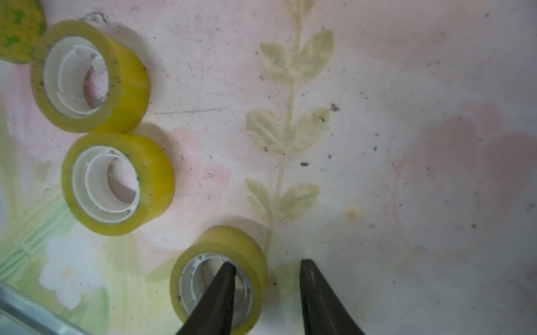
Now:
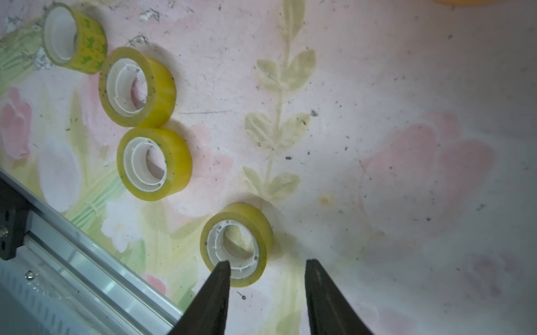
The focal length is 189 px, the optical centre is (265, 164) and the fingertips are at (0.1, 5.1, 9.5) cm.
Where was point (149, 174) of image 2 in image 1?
[112, 198]
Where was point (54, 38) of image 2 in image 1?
out of view
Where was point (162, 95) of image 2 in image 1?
[131, 88]
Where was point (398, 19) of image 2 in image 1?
out of view
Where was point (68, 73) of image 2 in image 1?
out of view
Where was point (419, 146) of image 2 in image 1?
[459, 141]
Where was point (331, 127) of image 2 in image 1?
[356, 124]
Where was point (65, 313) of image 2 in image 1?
out of view
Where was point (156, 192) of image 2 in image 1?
[124, 223]
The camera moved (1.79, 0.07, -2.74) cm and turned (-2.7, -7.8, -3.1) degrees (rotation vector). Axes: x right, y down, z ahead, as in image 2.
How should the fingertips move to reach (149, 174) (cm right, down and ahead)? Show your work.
Same point in image 1: (112, 198)
Lens distortion: small
Corrected for the turn = (112, 198) rotated by (2.7, 7.8, 3.1) degrees = (150, 179)
Disparity in y = 179 - 174 = 5 px, too small to triangulate
Estimated depth ≈ 14.0 cm
Right of the camera = (x - centre x) * depth / focal length = (149 - 265) * 14.0 / 189 = -8.6 cm
Down from the camera = (y - centre y) * depth / focal length = (174 - 164) * 14.0 / 189 = 0.7 cm
From the fingertips = (right, down, depth) - fingertips = (-8.6, 0.7, 14.0) - (0.1, 5.1, 9.5) = (-8.7, -4.4, 4.5) cm
If I closed now, would that point be between the fingertips? no
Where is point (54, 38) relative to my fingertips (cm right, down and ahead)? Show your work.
Same point in image 1: out of view, so can't triangulate
Estimated depth ≈ 14.0 cm
Right of the camera ≈ -15.7 cm
Down from the camera ≈ -8.8 cm
From the fingertips = (right, down, depth) - fingertips = (-15.7, -8.8, 14.0) - (0.1, 5.1, 9.5) = (-15.8, -13.9, 4.5) cm
If I closed now, would that point be between the fingertips? no
